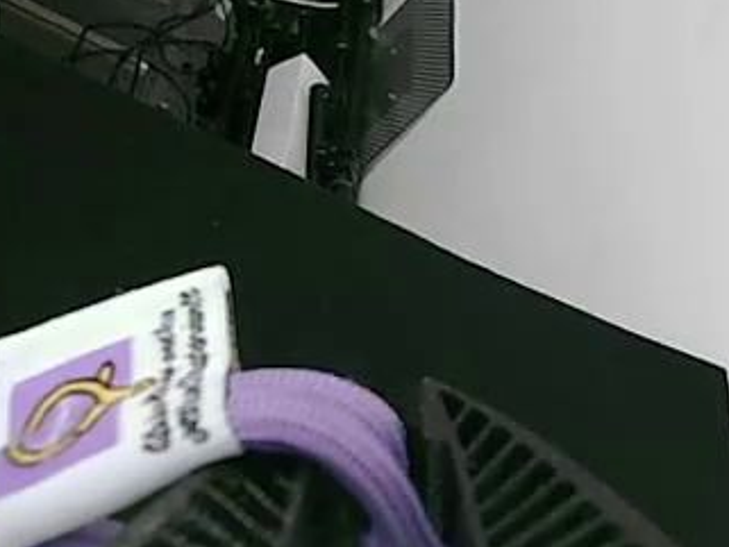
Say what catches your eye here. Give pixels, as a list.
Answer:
- purple cord (323, 423)

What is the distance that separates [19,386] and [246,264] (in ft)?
1.17

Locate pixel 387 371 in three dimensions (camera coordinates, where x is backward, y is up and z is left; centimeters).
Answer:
(-50.0, -4.7, -1.1)

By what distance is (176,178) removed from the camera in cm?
49.6

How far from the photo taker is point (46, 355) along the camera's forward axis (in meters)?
0.14

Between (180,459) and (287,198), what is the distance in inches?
16.29

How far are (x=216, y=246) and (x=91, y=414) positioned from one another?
36.7 centimetres

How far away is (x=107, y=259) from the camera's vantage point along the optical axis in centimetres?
45.7

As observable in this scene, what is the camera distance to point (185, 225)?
485 millimetres

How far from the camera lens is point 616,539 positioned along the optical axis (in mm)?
96

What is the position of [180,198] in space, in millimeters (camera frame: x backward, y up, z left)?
(-491, 35, 85)

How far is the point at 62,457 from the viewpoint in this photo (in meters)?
0.12

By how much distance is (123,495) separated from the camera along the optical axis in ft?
0.39

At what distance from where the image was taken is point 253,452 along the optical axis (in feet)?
0.38
